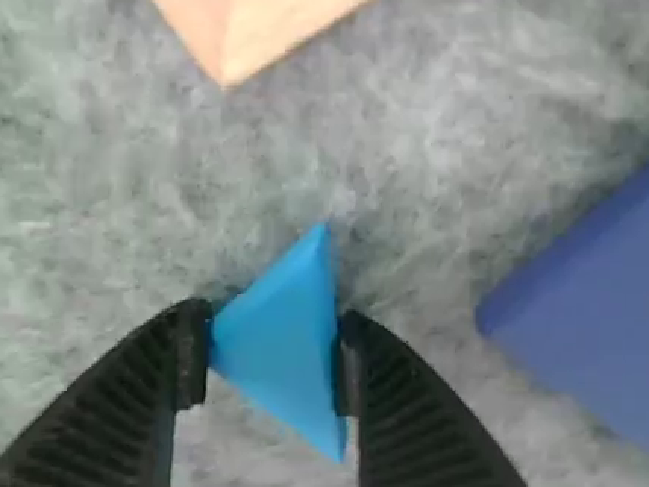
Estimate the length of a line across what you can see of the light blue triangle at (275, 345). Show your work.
Physical span ≈ 2.2 cm
Edge pixels: (210, 350), (337, 341)
Apparent span = √((337 − 210)² + (350 − 341)²) = 127 px
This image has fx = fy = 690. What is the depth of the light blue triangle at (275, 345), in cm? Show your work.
Depth = focal length × physical span ÷ apparent span = 690 × 2.2 ÷ 127 = 12.0 cm
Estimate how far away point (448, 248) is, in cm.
11.8
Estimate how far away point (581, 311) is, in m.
0.114
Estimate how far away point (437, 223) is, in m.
0.116
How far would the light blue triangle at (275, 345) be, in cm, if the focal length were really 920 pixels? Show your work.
Depth = focal length × physical span ÷ apparent span = 920 × 2.2 ÷ 127 = 15.9 cm
